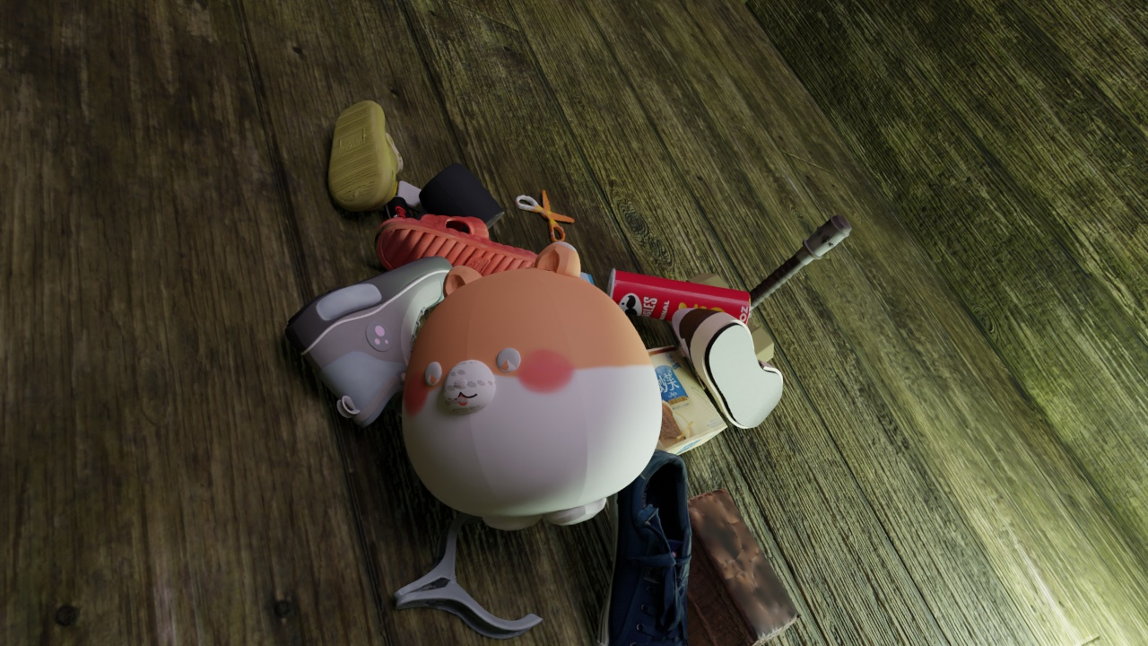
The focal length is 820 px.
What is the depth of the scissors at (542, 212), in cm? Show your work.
Opposite edges: (519, 195), (565, 241)
Physical span across the line of sight ~ 10.9 cm
Apparent span = sqrt((565 - 519)**2 + (241 - 195)**2) = 65 px
Depth = focal length * physical span / apparent span = 820 * 10.9 / 65 = 137.5 cm
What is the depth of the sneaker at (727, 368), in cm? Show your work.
Opposite edges: (681, 309), (762, 423)
Physical span across the line of sight ~ 22.2 cm
Apparent span = sqrt((762 - 681)**2 + (423 - 309)**2) = 140 px
Depth = focal length * physical span / apparent span = 820 * 22.2 / 140 = 130.0 cm
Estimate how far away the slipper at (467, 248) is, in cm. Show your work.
Opposite edges: (375, 246), (538, 255)
Physical span across the line of sight ~ 21.5 cm
Apparent span = sqrt((538 - 375)**2 + (255 - 246)**2) = 163 px
Depth = focal length * physical span / apparent span = 820 * 21.5 / 163 = 108.2 cm
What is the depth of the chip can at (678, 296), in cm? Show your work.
Opposite edges: (607, 289), (750, 312)
Physical span across the line of sight ~ 23.0 cm
Apparent span = sqrt((750 - 607)**2 + (312 - 289)**2) = 145 px
Depth = focal length * physical span / apparent span = 820 * 23.0 / 145 = 130.1 cm
